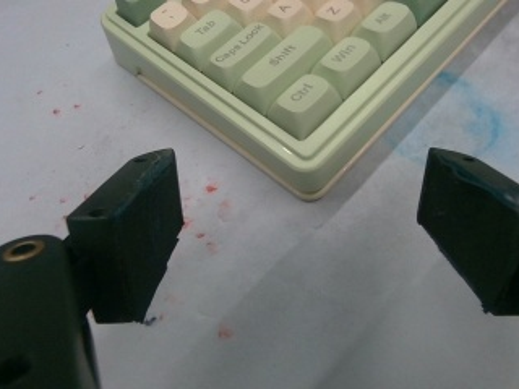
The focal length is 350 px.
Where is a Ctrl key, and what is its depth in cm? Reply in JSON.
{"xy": [308, 101], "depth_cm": 12.2}
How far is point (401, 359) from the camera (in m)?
0.106
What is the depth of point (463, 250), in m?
0.089
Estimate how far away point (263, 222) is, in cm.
13.5
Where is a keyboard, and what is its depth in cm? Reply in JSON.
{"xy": [295, 75], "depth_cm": 13.2}
